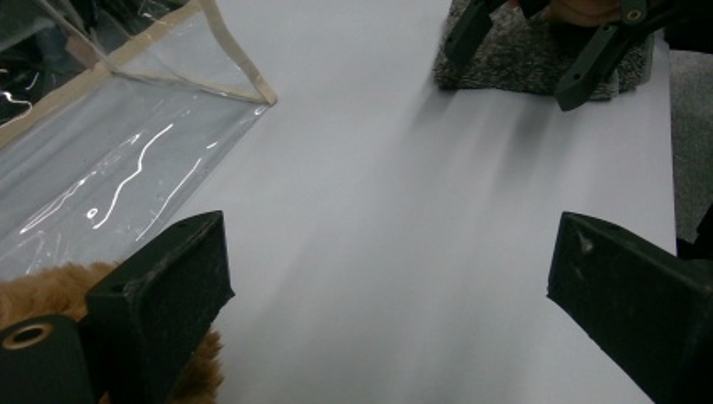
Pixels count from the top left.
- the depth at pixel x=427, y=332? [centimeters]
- 19.0 cm from the camera.
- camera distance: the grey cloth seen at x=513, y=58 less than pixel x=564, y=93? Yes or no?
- no
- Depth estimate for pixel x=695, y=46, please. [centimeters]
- The camera is 30.8 cm from pixel x=695, y=46.
